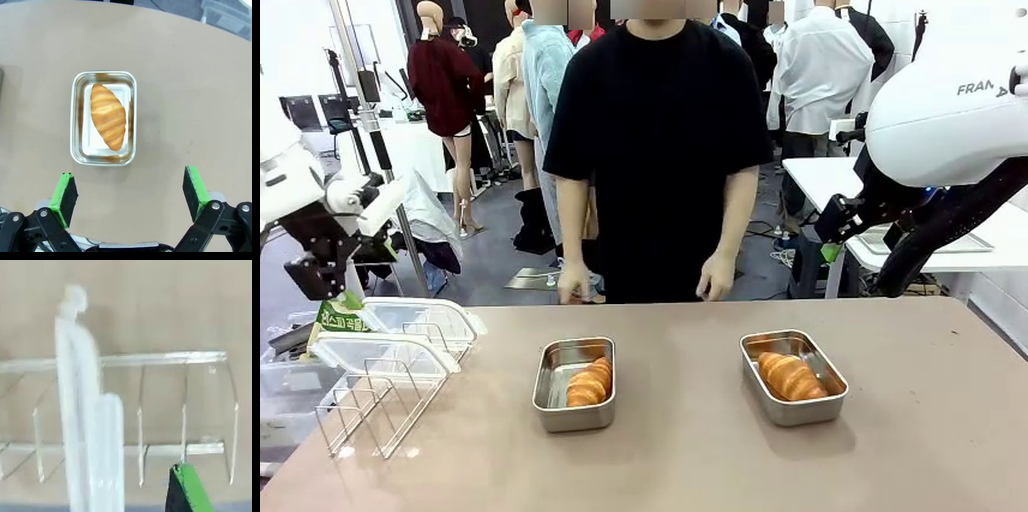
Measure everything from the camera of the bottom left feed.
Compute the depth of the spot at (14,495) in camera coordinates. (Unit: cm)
The depth is 44.9cm.
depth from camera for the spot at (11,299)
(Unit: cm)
38.1cm, roughly.
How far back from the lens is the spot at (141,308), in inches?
It's about 14.5in away.
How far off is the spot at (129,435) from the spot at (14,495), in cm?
I'd say 15.7cm.
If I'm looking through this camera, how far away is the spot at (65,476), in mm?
Roughly 431mm.
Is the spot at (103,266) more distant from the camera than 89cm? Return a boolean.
False
